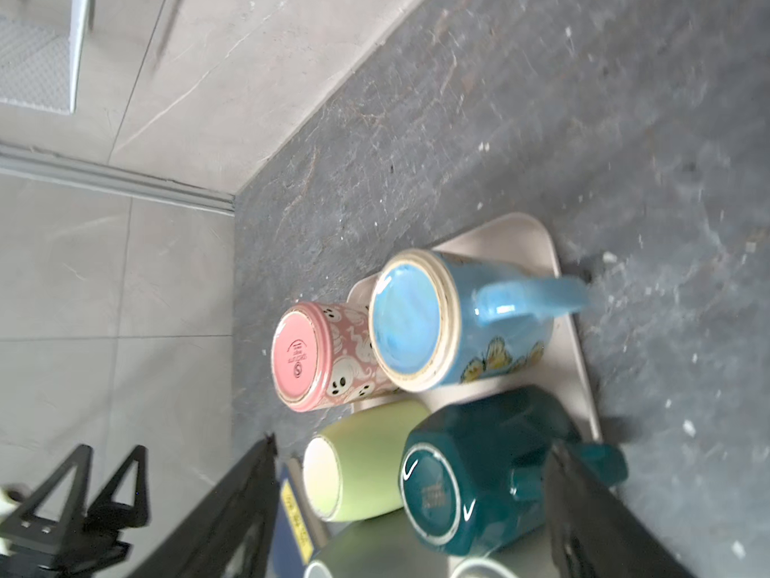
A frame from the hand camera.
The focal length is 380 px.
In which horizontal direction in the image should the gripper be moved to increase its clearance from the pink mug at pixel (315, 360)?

Right

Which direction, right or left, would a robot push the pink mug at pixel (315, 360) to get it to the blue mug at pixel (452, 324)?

Right

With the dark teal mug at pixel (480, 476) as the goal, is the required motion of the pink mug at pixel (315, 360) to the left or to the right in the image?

Right

